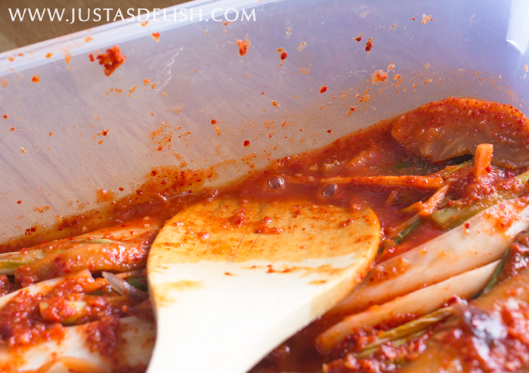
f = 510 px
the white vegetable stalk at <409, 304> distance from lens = 14 cm.
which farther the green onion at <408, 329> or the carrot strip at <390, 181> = The carrot strip.
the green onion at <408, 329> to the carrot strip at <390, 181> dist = 6 cm.
